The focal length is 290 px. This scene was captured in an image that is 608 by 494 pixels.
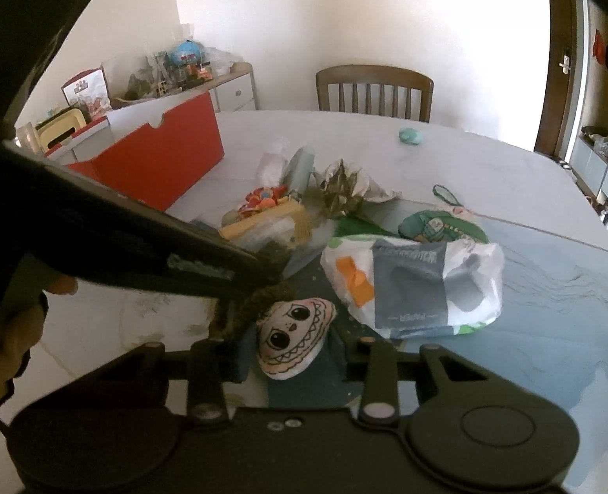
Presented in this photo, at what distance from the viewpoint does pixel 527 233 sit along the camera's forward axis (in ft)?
0.806

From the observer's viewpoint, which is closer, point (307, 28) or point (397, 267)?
point (397, 267)

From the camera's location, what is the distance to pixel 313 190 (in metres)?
0.286

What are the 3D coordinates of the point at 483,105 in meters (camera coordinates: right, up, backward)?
(0.727, 0.580, -0.916)

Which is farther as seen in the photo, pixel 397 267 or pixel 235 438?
pixel 397 267

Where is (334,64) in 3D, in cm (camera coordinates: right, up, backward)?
(12.9, 74.6, -101.8)

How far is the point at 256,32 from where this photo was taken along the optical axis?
99.2 centimetres

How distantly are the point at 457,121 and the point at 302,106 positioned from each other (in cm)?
66.9

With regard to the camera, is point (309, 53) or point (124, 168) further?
point (309, 53)

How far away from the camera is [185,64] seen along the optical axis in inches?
37.30

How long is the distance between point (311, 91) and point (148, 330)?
119.6 centimetres

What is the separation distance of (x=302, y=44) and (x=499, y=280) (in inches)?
47.67

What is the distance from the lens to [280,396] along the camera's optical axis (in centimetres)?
15.7

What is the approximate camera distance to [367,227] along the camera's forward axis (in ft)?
0.855

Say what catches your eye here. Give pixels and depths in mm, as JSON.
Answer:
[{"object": "small cloth doll", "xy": [296, 336], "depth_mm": 127}]

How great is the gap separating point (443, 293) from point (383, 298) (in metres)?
0.036

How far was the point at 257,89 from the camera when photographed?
118.5 cm

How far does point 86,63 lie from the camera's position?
654 mm
